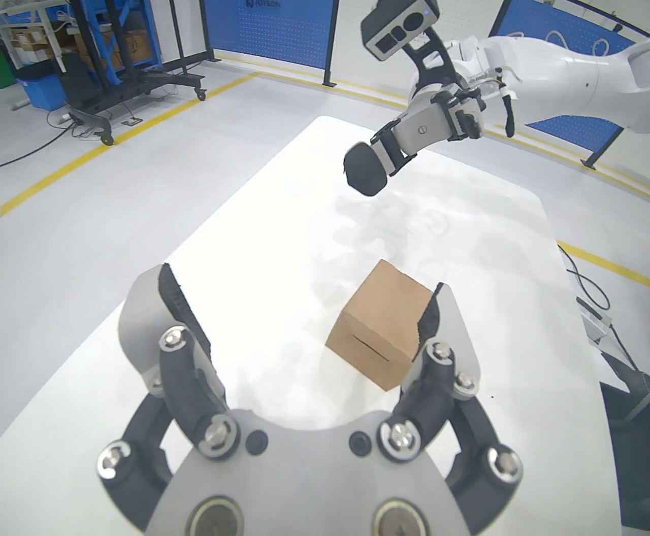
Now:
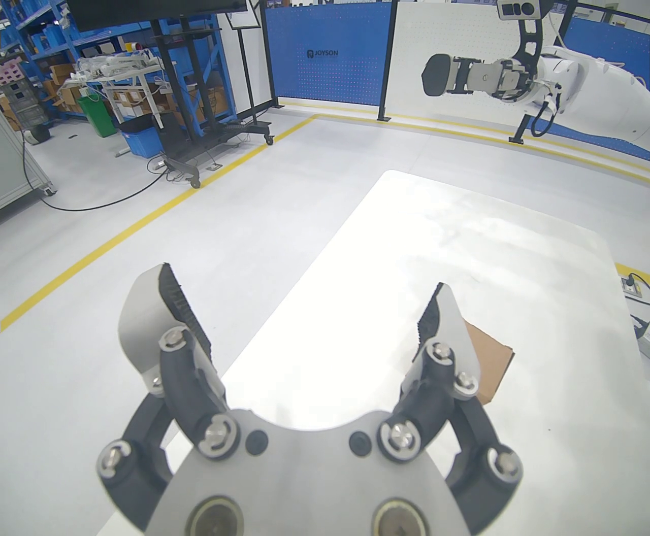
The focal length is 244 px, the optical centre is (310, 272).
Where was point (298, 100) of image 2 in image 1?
[237, 55]
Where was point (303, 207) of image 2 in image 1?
[239, 171]
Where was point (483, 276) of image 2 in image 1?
[421, 230]
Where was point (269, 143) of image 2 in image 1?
[200, 98]
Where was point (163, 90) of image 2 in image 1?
[70, 30]
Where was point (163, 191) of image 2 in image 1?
[67, 148]
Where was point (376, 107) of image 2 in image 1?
[321, 71]
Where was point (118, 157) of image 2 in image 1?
[15, 110]
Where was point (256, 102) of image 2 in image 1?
[186, 53]
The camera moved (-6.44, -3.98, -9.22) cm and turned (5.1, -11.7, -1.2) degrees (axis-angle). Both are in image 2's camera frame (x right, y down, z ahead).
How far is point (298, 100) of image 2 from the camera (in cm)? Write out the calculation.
Same point in image 1: (237, 55)
Lens distortion: too large to triangulate
Depth: about 326.4 cm
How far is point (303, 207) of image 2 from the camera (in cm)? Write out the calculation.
Same point in image 1: (239, 171)
Lens distortion: small
With the camera's turn undone = (239, 171) rotated by (-5.1, 11.7, 1.2) degrees = (294, 198)
Disparity in x = 294 - 303 = -9 px, too small to triangulate
Depth: about 170.7 cm
